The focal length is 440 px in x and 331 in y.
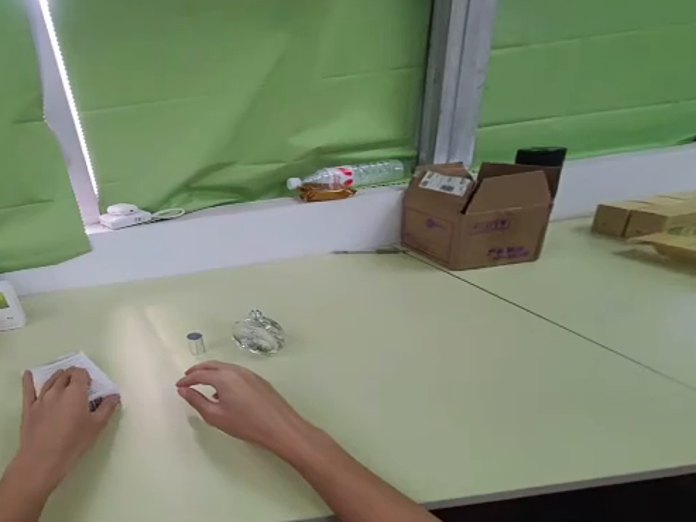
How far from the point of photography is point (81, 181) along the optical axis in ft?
2.30

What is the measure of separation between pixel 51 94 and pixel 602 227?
1.03 m

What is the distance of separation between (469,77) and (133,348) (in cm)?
84.1

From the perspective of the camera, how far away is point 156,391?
1.626 ft

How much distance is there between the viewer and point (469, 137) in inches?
40.00

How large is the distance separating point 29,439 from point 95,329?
297 mm

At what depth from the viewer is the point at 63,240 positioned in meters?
0.68

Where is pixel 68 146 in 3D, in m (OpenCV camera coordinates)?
(-0.462, -0.270, 0.655)

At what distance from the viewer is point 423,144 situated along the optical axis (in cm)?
102.0

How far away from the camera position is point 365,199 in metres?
0.91

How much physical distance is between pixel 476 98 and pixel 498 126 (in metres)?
0.10

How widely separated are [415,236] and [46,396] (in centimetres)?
72.3

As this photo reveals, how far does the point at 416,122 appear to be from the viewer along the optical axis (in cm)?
98.7

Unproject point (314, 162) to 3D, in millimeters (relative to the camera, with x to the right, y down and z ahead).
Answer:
(-64, -256, 923)

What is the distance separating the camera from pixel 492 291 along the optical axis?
2.797ft

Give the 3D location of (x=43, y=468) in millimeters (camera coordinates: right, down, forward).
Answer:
(-245, 241, 320)

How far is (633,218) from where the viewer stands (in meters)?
1.04
